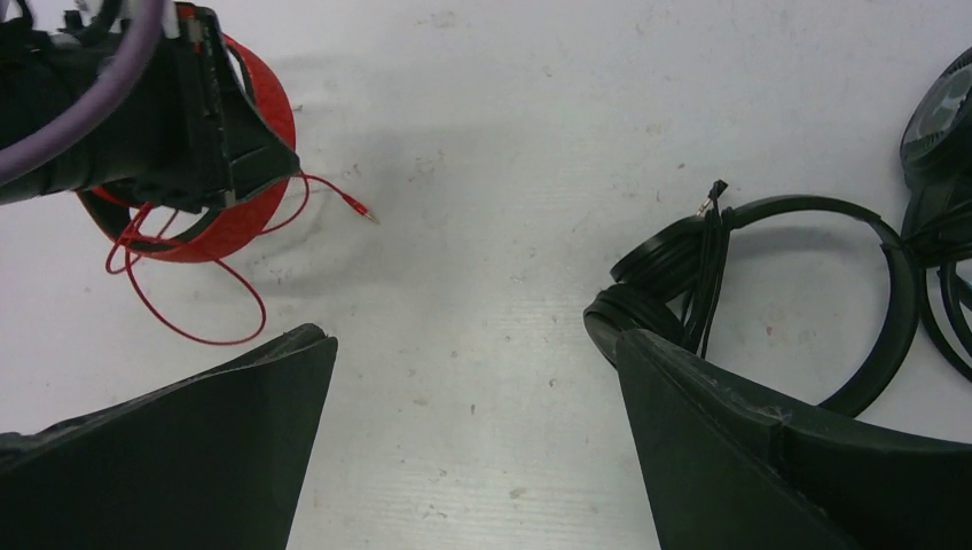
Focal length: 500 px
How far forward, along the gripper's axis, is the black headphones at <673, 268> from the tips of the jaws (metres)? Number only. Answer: 0.108
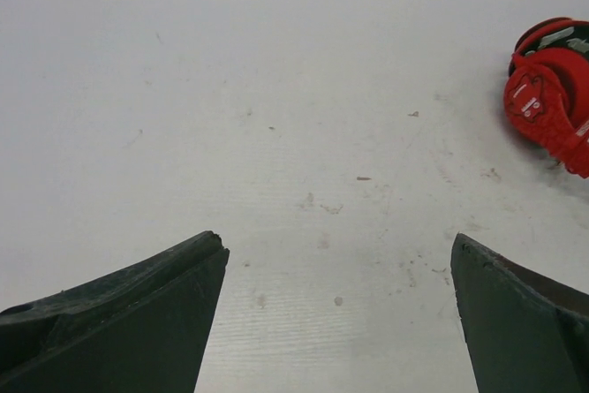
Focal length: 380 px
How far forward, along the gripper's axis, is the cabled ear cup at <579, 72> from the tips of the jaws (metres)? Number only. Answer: 0.200
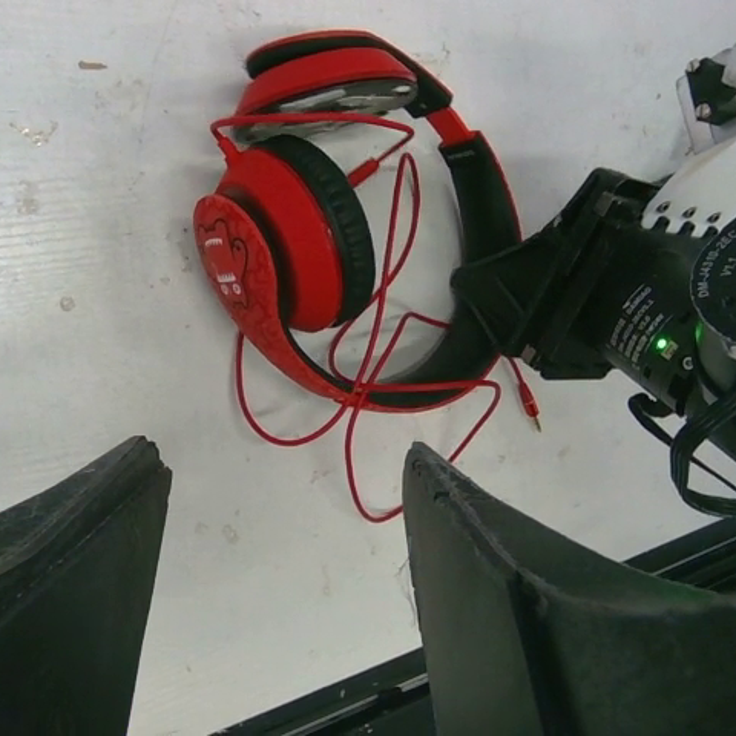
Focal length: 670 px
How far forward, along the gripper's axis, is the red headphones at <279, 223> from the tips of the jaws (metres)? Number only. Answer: 0.145
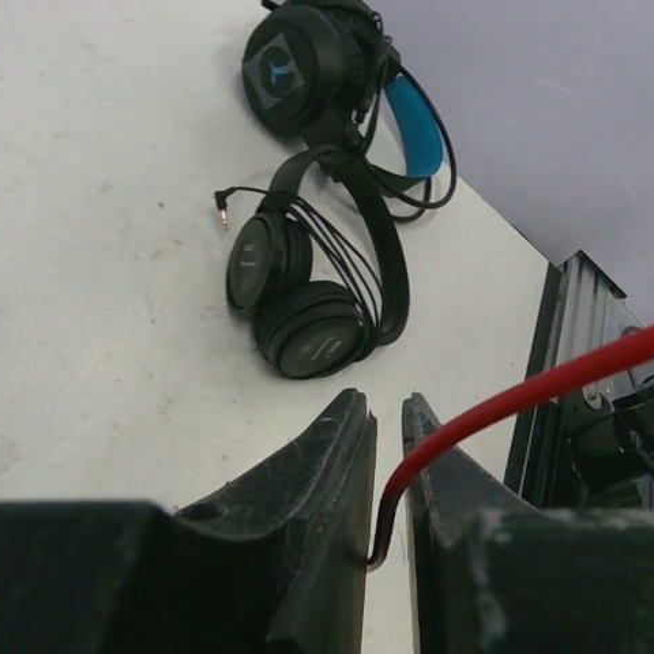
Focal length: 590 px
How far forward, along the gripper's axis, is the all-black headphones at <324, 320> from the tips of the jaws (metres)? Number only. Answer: 0.154
